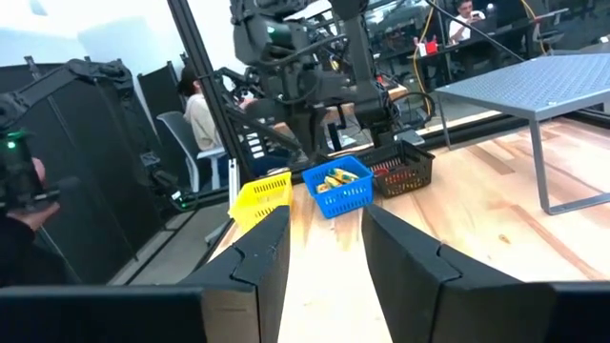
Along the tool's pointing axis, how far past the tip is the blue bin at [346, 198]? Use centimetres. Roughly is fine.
The blue bin at [346, 198]: 40 centimetres.
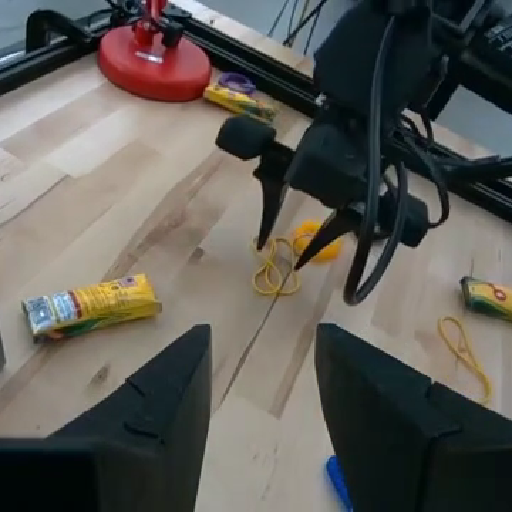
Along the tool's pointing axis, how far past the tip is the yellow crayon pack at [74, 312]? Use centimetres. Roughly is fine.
The yellow crayon pack at [74, 312]: 20 centimetres.
